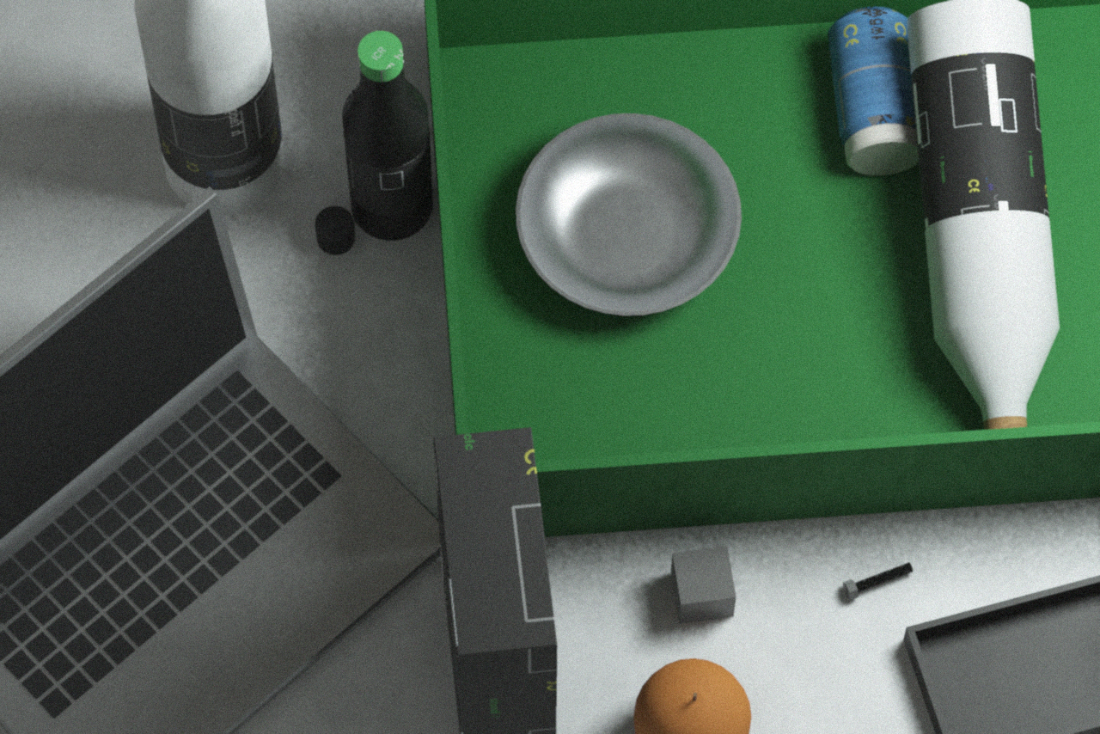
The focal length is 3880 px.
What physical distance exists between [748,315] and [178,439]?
1.366 ft

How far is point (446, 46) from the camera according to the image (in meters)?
2.87

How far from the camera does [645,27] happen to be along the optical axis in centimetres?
286.9

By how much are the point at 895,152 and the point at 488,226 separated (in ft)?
0.98

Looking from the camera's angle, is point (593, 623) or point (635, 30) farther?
point (635, 30)

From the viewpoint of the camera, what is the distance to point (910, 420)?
9.027ft

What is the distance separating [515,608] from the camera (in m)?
2.46

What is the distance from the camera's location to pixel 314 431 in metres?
2.74

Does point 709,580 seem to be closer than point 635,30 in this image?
Yes

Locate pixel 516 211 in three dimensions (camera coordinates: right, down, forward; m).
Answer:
(-0.024, -0.112, 2.779)

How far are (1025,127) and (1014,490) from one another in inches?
10.06

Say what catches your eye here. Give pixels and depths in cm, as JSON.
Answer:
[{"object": "jar", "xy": [874, 90], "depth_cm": 279.1}, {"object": "bolt", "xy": [875, 580], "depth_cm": 269.6}]

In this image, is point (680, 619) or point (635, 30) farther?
point (635, 30)

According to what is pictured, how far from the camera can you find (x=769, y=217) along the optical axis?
281.7cm

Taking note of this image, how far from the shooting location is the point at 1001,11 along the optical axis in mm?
2739

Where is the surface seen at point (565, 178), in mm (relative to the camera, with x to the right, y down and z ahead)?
(11, -137, 2814)

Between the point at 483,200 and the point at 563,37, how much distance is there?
14.5cm

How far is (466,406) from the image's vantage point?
2.75 meters
